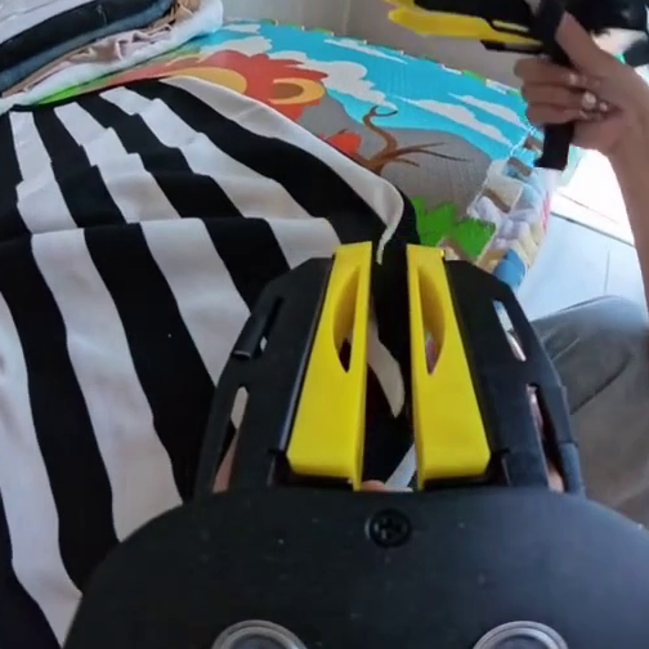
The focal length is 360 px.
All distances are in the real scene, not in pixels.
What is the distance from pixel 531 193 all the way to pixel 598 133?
0.491ft

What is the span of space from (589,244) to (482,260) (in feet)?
5.144

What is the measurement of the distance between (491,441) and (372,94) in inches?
17.59

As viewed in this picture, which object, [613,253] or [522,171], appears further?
[613,253]

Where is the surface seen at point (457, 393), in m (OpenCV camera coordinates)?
(0.027, 0.015, 0.074)

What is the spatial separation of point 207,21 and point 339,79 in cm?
40.7

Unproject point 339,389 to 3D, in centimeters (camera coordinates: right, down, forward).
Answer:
(0.3, 1.4, 7.9)

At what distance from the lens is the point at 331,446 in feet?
0.233

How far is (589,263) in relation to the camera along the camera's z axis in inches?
50.51

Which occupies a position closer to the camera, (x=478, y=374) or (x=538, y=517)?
(x=538, y=517)

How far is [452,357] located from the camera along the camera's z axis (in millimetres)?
80

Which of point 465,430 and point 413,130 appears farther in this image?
point 413,130

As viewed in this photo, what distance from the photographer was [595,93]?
14.6cm

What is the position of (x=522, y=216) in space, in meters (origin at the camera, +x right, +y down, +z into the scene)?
(0.184, -0.096, 0.293)

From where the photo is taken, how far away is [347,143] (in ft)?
1.056

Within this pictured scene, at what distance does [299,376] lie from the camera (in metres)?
0.082

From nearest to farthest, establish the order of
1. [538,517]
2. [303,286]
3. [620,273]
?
[538,517] < [303,286] < [620,273]

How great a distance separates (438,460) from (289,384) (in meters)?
0.035

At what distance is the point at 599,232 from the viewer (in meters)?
1.385

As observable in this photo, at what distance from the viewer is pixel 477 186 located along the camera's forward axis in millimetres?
290

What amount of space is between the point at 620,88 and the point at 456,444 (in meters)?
0.231

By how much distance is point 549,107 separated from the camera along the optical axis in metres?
0.170

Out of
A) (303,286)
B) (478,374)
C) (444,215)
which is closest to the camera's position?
(478,374)
